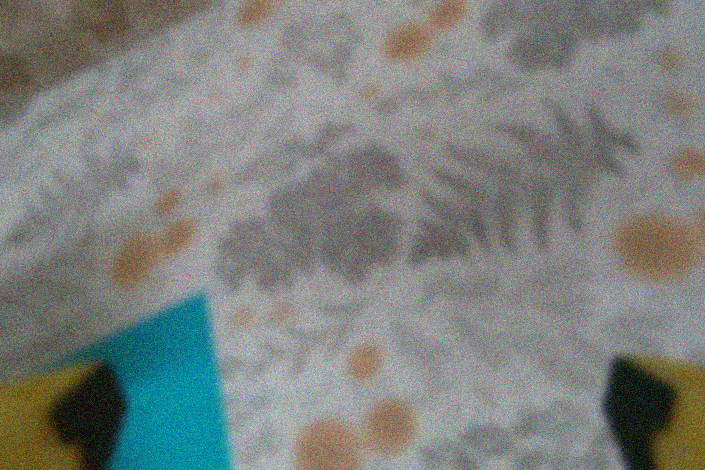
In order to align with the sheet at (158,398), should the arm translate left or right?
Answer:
left
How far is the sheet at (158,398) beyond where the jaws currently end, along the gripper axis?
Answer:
~17.4 cm
